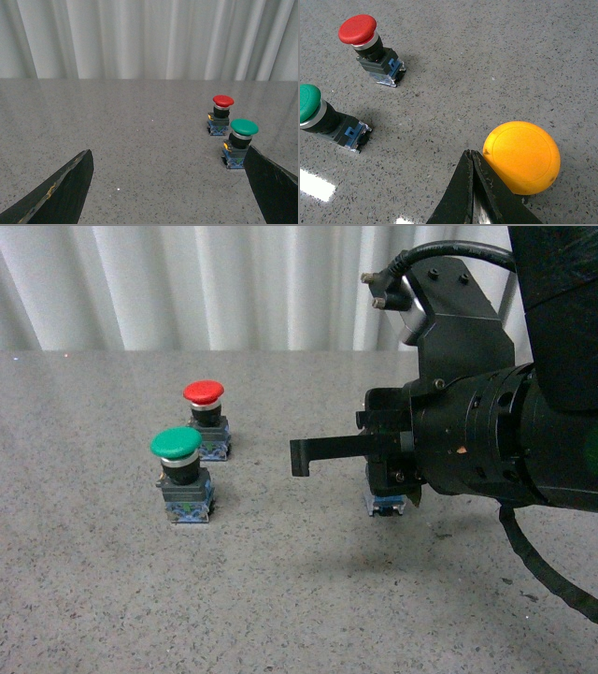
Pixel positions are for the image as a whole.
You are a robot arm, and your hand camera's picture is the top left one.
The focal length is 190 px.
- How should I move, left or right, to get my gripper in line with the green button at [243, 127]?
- Right, that's it.
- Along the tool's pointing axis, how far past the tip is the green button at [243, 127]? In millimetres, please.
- About 145 millimetres.
